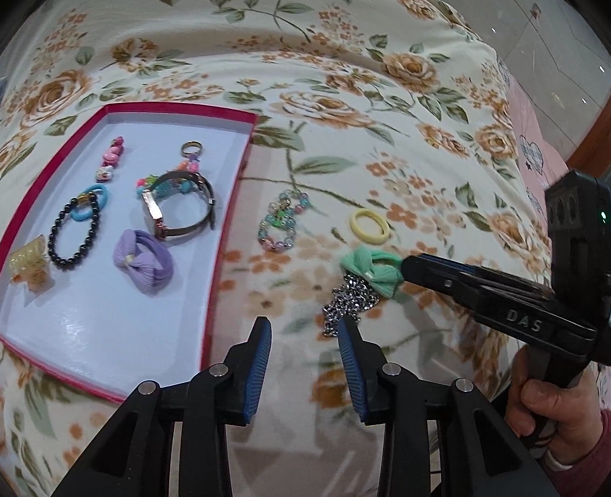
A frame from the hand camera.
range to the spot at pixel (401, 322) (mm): 167
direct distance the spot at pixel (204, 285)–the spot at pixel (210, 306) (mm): 25
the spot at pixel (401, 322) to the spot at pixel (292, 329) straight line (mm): 81
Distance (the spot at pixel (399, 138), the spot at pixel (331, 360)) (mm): 343
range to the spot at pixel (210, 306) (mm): 137
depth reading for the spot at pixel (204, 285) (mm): 157
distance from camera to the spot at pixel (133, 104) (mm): 212
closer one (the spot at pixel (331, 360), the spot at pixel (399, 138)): spot at pixel (331, 360)
